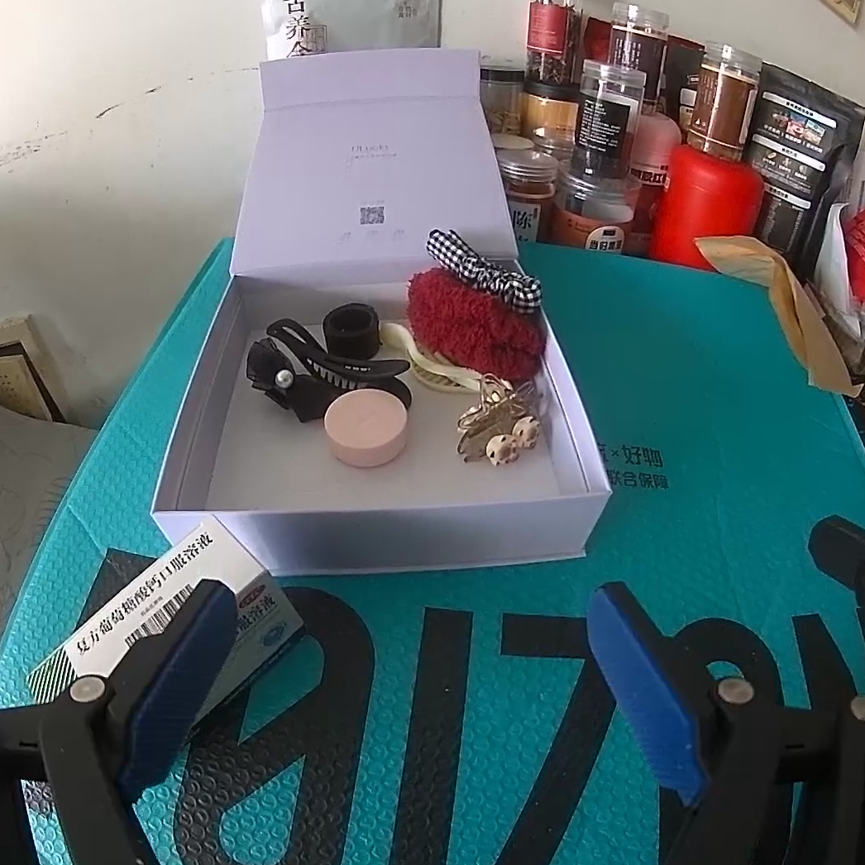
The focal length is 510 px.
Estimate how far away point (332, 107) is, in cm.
43.7
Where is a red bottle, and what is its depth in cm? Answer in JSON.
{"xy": [707, 205], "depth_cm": 38.8}
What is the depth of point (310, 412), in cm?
33.3
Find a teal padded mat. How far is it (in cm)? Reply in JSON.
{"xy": [711, 420], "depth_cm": 34.4}
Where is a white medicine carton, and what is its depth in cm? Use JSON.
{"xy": [149, 610], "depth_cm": 17.5}
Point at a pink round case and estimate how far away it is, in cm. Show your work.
Location: (365, 428)
Edges: (324, 428), (408, 428)
Size in pixels = 408 - 324 = 84 px
Real size: about 5.1 cm
Distance = focal length * real size / size in pixels = 510 * 5.1 / 84 = 31.0 cm
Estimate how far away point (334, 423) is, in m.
0.308
